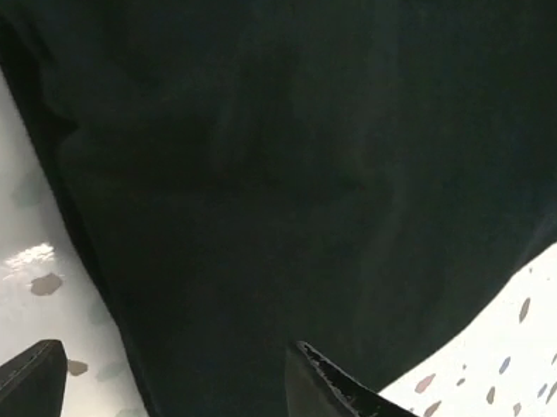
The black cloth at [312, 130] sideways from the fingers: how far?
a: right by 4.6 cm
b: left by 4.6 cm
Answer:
a
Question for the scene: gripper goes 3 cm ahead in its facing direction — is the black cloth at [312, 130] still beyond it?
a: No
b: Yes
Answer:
b
